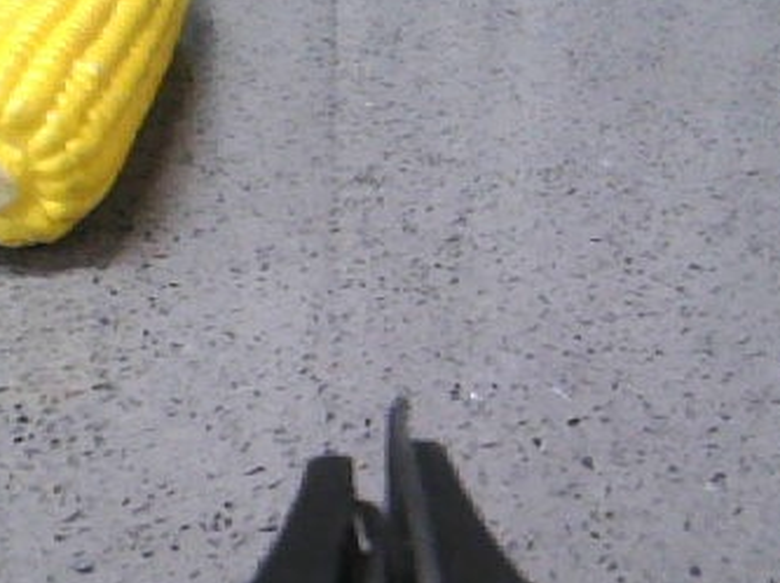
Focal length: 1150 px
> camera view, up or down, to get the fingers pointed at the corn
Up.
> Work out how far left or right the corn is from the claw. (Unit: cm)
Left by 7.2 cm.
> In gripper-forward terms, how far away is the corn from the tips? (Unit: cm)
15.2 cm.
